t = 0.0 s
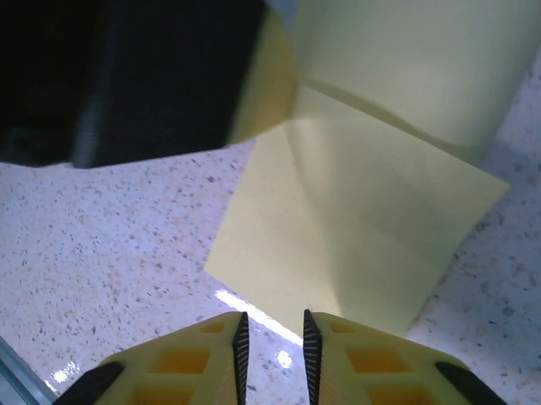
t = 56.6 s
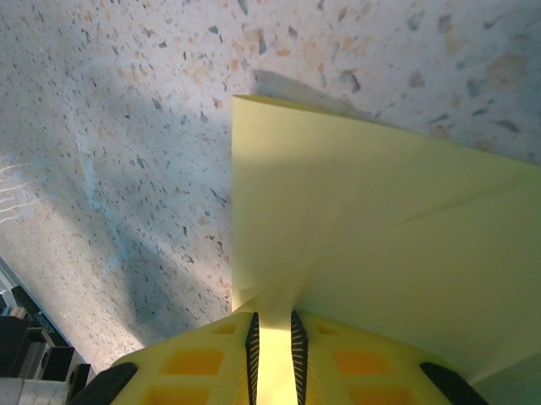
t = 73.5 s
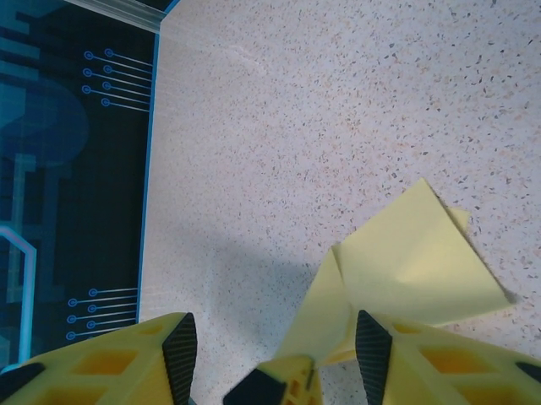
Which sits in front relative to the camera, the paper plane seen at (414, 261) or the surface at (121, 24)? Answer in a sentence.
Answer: The paper plane seen at (414, 261) and the surface at (121, 24) differ in depth, and the closer of them is the paper plane seen at (414, 261).
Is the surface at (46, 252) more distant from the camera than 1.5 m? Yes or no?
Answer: No
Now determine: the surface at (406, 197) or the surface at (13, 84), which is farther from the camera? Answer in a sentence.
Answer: In this photo, of the surface at (406, 197) and the surface at (13, 84), the more distant one is the surface at (13, 84).
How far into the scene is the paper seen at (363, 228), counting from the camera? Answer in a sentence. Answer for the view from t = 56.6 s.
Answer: The paper seen at (363, 228) appears at a camera distance of 0.066 m.
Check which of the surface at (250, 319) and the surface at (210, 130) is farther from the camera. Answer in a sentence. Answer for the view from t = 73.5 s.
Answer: Given the surface at (250, 319) and the surface at (210, 130), the farther one from the lens is the surface at (210, 130).
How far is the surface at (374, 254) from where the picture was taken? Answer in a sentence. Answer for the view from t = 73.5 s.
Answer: The z-distance from the camera to the surface at (374, 254) is 0.267 m.
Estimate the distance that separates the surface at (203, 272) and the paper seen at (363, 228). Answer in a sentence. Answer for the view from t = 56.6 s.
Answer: A string stretched from the surface at (203, 272) to the paper seen at (363, 228) would measure 0.069 m.
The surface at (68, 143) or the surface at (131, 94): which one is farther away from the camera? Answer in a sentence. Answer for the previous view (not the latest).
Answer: Between the surface at (68, 143) and the surface at (131, 94), the greater distance from the camera belongs to the surface at (68, 143).
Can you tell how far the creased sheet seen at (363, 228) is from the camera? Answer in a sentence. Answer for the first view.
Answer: The depth of the creased sheet seen at (363, 228) is 0.145 m.
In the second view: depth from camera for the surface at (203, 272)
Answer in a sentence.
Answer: The surface at (203, 272) lies at roughly 0.117 m from the camera.
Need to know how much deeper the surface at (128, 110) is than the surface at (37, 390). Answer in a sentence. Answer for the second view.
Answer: Seen from the camera, the surface at (128, 110) lies further off than the surface at (37, 390) by about 0.035 m.
